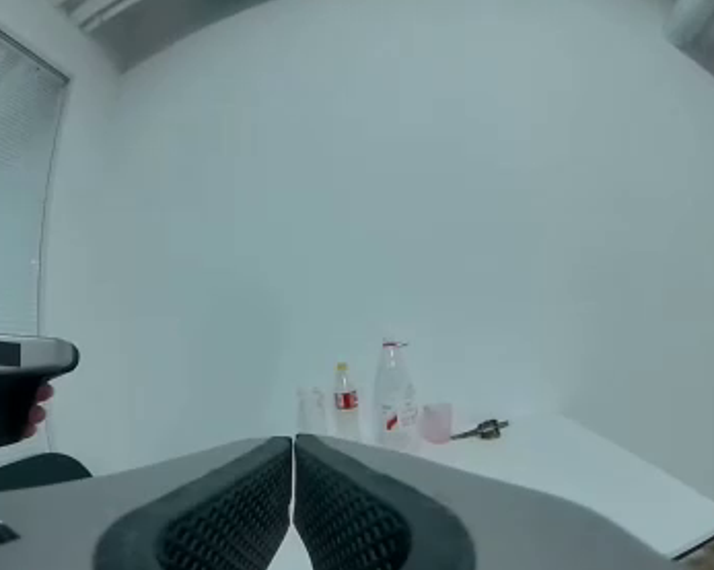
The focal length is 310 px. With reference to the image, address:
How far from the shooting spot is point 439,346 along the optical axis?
2.944 feet

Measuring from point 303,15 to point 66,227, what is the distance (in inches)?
55.80

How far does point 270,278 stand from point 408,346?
480 millimetres

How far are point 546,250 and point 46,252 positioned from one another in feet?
5.75

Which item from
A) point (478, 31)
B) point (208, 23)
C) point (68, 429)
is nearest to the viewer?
point (68, 429)

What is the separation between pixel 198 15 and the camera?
4.066 ft

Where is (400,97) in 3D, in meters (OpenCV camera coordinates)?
(0.173, -0.662, 1.019)

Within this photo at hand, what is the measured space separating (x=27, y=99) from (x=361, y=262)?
152.9cm

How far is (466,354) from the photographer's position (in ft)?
2.91

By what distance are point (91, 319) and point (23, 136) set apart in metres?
0.84

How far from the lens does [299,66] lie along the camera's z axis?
3.572 feet

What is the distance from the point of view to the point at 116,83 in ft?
4.05

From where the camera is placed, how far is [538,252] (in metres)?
0.90

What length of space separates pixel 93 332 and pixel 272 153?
3.507ft

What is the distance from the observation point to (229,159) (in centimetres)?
106.0

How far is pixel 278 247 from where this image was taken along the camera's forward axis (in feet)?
3.24

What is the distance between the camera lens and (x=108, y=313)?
1.03 metres

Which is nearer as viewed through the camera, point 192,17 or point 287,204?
point 287,204

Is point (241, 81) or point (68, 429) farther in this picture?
point (241, 81)

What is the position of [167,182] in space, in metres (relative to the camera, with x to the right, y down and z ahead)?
(-0.765, -0.432, 1.082)

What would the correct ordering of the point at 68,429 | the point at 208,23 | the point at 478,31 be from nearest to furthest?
the point at 68,429, the point at 478,31, the point at 208,23

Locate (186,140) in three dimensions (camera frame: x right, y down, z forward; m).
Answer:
(-0.700, -0.618, 1.102)

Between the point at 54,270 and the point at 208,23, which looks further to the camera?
the point at 208,23
